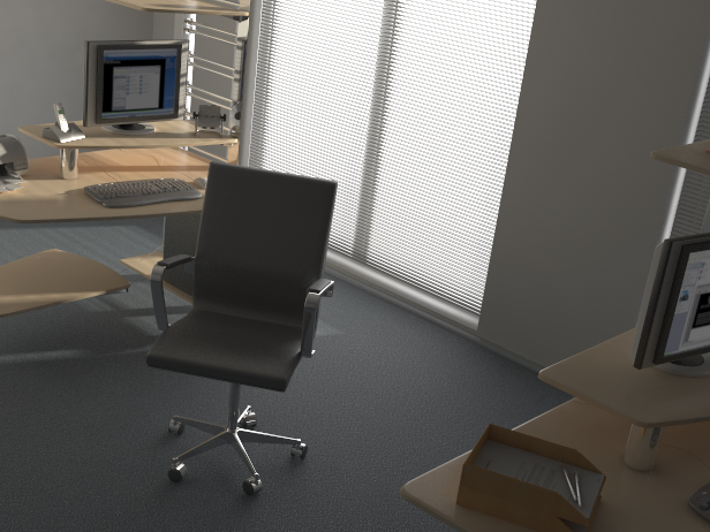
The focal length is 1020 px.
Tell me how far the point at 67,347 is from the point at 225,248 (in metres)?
1.18

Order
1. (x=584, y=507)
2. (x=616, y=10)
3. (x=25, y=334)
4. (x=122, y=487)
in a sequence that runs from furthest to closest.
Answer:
(x=25, y=334), (x=616, y=10), (x=122, y=487), (x=584, y=507)

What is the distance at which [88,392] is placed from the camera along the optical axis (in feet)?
13.7

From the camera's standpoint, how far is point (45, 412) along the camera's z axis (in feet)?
13.1

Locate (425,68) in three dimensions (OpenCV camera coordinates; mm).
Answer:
(364, -1017, 5278)

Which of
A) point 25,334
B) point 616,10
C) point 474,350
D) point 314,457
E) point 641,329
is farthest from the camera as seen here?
point 474,350

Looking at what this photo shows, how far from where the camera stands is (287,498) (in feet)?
12.0

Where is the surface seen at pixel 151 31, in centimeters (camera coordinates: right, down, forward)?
(-130, -149, 649)

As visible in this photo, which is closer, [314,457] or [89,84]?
[314,457]

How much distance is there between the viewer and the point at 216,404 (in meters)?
4.22

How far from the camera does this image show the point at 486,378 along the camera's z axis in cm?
476

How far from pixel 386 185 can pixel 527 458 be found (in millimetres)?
3048

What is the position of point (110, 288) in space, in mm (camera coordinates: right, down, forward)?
(-1086, 100, 4503)

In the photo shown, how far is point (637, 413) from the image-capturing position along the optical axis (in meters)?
2.66

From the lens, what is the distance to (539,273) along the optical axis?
189 inches

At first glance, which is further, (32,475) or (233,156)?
(233,156)

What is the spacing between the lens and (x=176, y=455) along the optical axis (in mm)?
3828

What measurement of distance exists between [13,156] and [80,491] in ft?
5.09

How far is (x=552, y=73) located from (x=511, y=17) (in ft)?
1.21

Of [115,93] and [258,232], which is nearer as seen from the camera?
[258,232]

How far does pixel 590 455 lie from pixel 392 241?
2874 millimetres

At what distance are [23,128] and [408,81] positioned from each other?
6.51 feet

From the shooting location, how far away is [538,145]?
4.68 m
